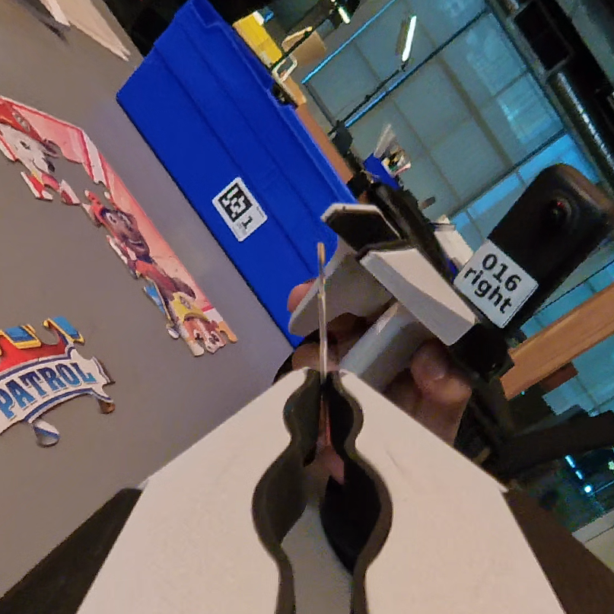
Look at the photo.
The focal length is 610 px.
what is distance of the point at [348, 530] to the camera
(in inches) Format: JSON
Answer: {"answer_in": 12.9}
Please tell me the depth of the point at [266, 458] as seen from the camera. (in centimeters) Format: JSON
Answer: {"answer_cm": 10.0}
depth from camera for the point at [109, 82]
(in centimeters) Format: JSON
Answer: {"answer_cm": 56.6}
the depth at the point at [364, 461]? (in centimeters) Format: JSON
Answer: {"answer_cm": 9.9}
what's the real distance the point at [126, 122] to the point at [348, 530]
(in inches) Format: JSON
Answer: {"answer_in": 14.7}
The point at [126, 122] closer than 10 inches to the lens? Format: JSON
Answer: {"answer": false}
